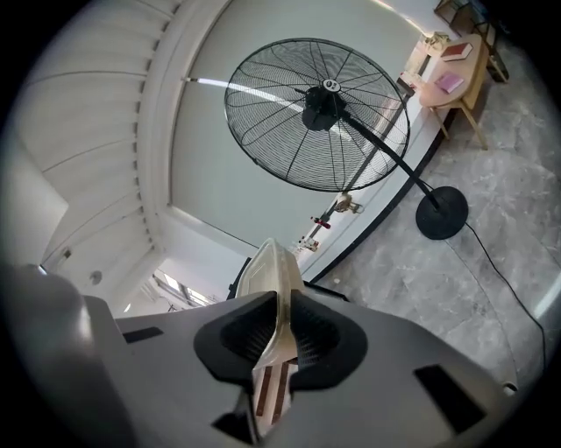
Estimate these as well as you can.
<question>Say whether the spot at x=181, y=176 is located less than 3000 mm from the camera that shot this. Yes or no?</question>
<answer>yes</answer>
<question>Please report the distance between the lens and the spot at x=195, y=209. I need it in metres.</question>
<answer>1.891 m</answer>
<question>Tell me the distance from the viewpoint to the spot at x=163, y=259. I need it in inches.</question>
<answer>90.5 in</answer>
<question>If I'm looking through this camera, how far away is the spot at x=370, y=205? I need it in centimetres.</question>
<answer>116.9 cm</answer>
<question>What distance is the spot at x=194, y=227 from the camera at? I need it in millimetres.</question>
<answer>1838 mm</answer>
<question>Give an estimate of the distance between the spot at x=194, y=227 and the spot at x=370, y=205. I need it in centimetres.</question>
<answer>235.4 cm</answer>
